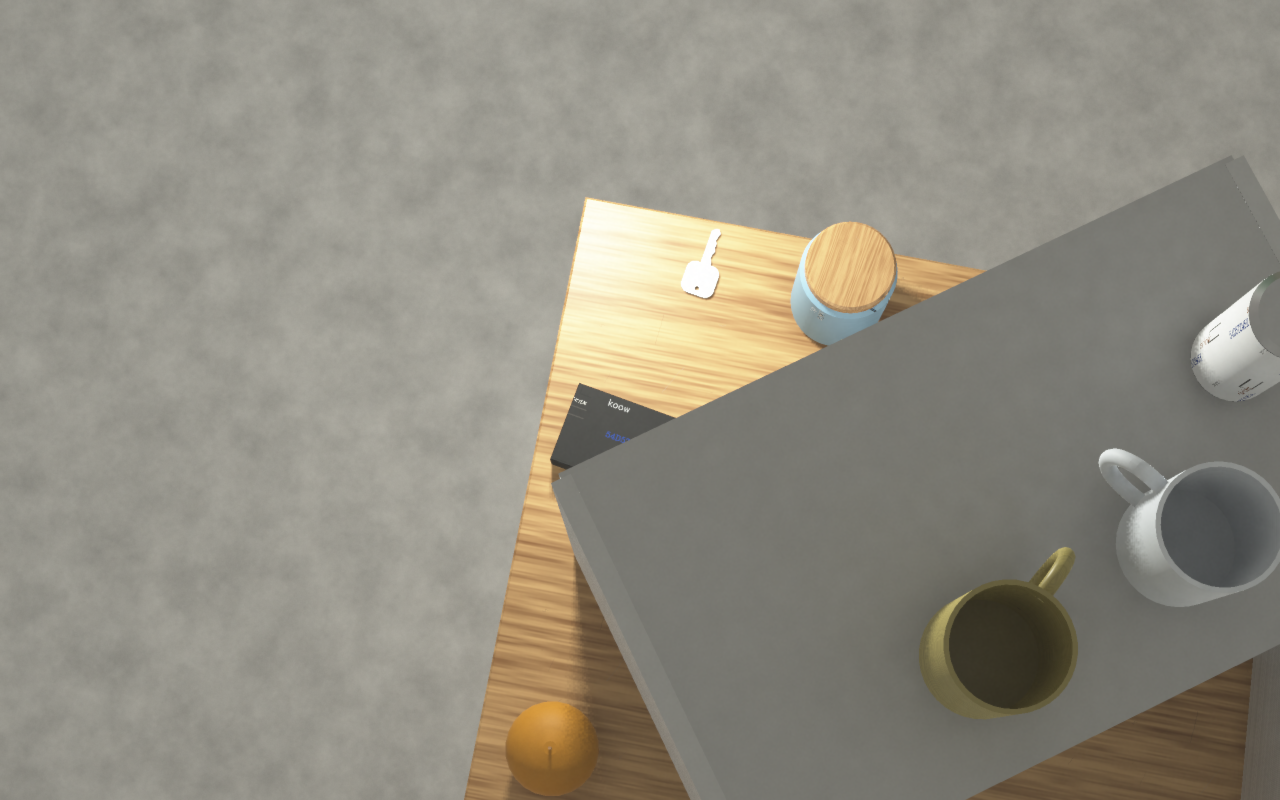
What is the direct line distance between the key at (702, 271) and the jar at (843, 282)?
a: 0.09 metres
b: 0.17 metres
b
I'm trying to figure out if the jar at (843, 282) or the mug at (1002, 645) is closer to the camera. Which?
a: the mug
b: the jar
a
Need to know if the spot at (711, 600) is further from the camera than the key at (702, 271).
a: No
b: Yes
a
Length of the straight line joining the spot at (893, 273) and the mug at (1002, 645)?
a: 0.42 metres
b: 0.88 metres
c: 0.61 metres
a
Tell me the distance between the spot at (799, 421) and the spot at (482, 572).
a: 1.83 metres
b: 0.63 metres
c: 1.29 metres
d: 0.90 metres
c
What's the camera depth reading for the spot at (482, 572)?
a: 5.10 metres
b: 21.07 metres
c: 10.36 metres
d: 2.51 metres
d
